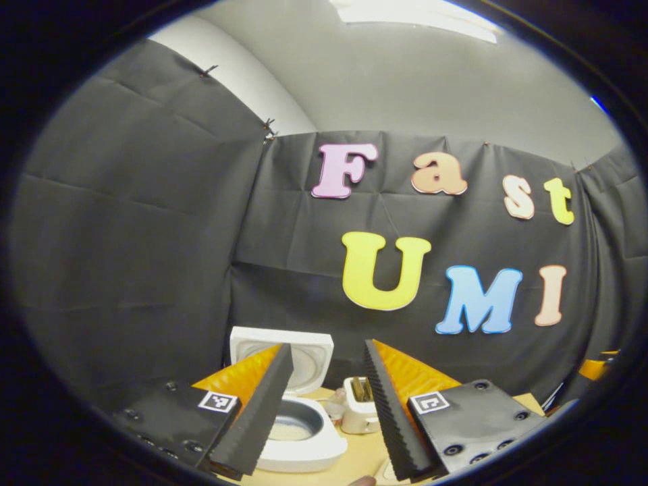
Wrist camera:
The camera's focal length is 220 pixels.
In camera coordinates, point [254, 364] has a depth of 11.0 cm.
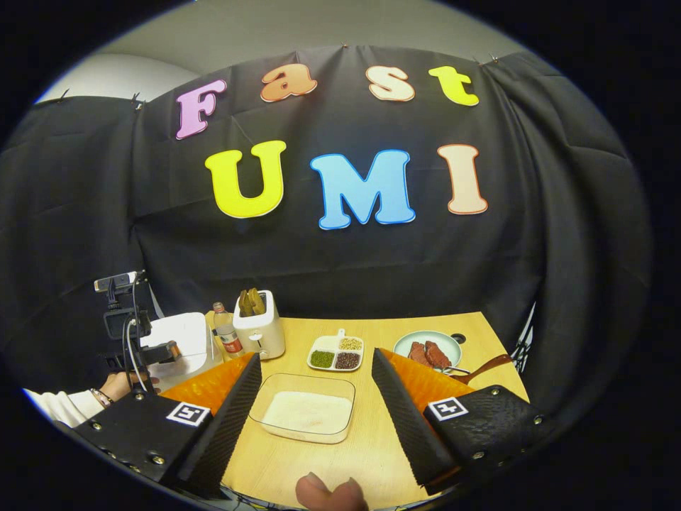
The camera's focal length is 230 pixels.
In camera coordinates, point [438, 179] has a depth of 73.7 cm.
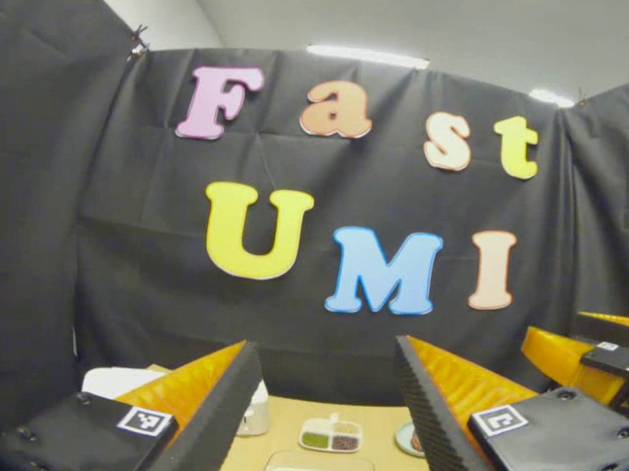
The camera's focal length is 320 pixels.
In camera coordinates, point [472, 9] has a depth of 166.6 cm.
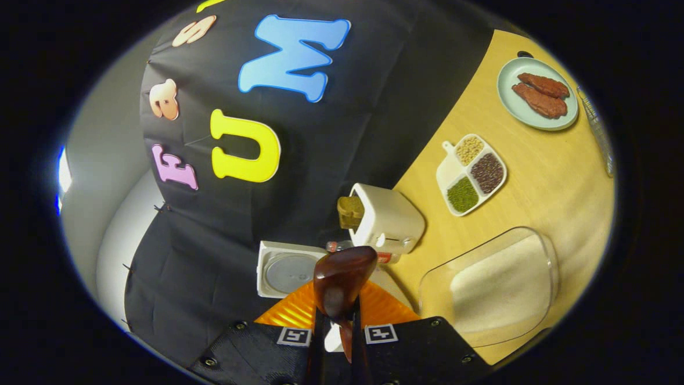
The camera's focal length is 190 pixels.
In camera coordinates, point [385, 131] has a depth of 55.9 cm.
